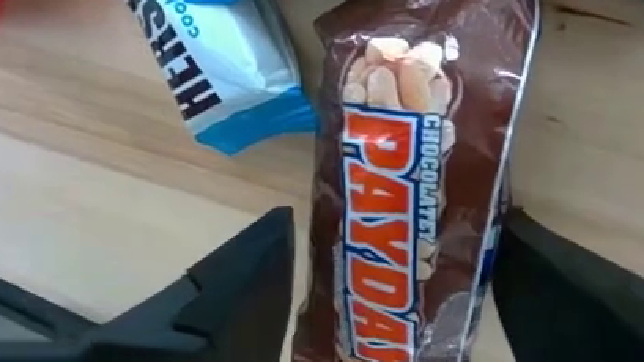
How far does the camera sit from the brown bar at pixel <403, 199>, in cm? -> 8.6
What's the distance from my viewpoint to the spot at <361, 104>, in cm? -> 8.4
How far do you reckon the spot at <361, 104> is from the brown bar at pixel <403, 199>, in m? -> 0.017
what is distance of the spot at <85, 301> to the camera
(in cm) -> 18.6
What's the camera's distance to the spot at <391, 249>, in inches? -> 3.6
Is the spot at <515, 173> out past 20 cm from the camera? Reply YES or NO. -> NO
